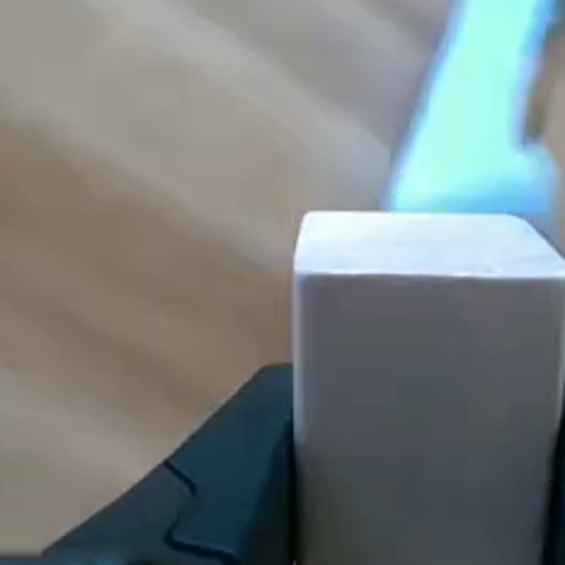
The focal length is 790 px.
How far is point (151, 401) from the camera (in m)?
0.231
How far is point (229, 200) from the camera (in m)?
0.253
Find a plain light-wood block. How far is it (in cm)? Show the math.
Position in the image: (435, 292)
Endpoints: (297, 454), (551, 454)
Size in pixels = 551 - 297 = 254 px
True size ≈ 2.7 cm
Distance = focal length × true size / size in pixels = 790 × 2.7 / 254 = 8.4 cm
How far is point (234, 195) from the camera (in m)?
0.254
